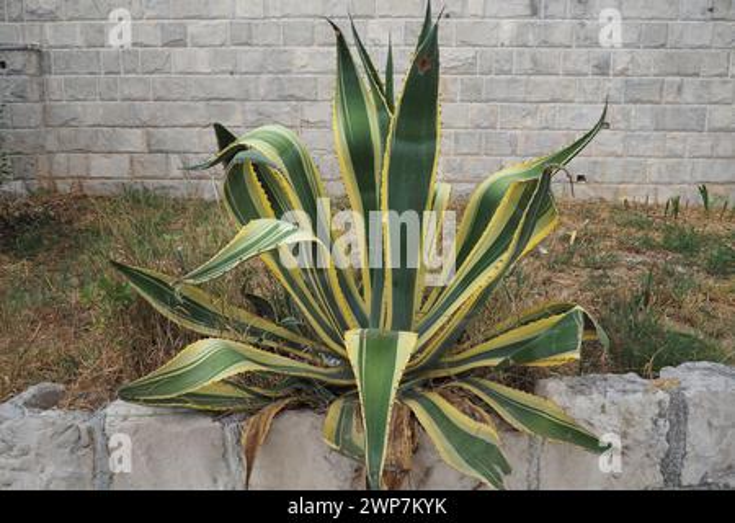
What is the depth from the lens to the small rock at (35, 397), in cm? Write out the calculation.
Opposite edges: (9, 398), (62, 398)
Real span parallel to the image plane ≈ 15.0 cm
Span in the image = 62 - 9 = 53 px
Focal length ≈ 750 px
Distance from the camera = focal length × real span / span in the image = 750 × 15.0 / 53 = 212.3 cm
